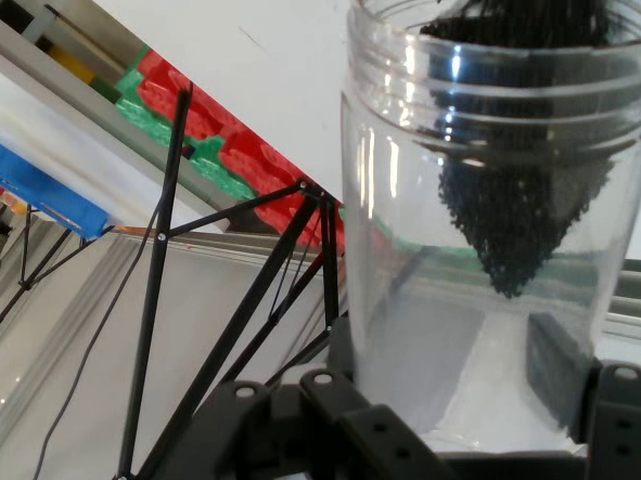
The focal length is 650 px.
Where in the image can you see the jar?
[486, 211]

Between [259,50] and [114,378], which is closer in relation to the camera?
[259,50]

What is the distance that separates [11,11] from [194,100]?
2127 millimetres

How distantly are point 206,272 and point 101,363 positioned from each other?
0.612m

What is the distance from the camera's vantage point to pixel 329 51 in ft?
1.530

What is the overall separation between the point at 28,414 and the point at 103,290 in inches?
21.58

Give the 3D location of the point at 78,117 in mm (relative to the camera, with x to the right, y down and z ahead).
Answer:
(-415, -211, 1135)

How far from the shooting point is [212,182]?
1280mm

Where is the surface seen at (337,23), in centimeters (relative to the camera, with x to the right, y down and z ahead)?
(1.1, -14.2, 43.0)

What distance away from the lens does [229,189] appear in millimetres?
1192

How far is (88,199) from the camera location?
2035 millimetres

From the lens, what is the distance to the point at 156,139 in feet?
3.748

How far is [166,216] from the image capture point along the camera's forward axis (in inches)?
32.66

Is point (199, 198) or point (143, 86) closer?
point (143, 86)

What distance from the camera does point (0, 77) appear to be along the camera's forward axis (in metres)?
1.096

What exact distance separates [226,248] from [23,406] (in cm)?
154.9

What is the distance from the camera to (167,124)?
3.459 feet

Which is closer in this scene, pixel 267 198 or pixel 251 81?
pixel 251 81
